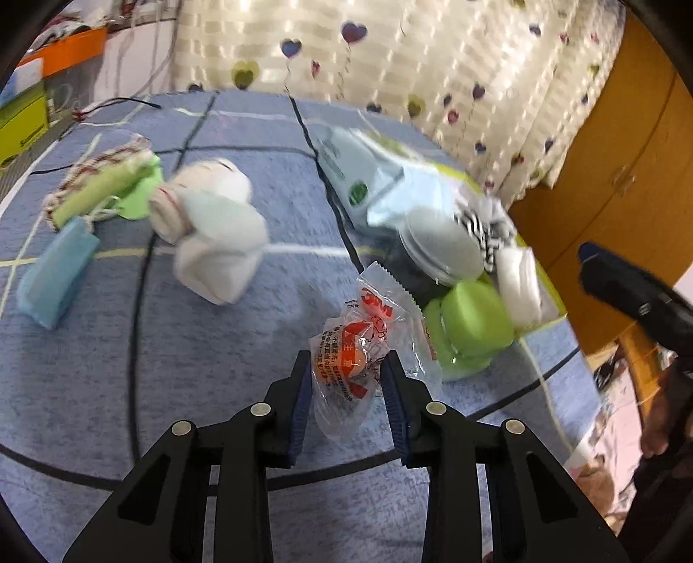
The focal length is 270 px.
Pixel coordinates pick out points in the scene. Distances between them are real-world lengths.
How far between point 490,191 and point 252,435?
3.754 feet

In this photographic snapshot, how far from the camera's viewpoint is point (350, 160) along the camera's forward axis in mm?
241

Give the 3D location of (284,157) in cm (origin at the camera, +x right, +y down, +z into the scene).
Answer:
(-7.0, -15.5, 27.8)

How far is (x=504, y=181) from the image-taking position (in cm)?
85.9

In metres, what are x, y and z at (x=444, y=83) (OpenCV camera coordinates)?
(0.274, -0.568, 0.528)

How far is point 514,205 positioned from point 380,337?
45.77 inches

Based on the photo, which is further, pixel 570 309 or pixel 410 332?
pixel 570 309

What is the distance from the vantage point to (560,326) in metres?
0.29

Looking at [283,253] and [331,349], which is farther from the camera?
[283,253]

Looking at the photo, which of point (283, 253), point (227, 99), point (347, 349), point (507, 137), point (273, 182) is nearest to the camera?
point (347, 349)

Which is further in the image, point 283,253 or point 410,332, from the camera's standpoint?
point 283,253

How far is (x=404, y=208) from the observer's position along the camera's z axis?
21.2cm

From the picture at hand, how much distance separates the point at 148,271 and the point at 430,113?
2.560 feet

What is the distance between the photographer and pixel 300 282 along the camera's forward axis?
0.19 m

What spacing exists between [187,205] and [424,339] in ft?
0.49

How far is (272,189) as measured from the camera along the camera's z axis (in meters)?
0.24

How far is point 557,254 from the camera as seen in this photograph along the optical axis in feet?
2.62

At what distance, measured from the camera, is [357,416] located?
0.12 meters

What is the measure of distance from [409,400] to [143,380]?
13.7 cm

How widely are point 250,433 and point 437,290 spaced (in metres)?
0.14

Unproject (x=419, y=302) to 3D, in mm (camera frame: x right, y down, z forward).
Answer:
(53, 8, 184)

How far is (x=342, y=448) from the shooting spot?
128 millimetres

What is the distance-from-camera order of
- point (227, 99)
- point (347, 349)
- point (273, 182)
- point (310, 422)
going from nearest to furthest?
point (347, 349) < point (310, 422) < point (273, 182) < point (227, 99)
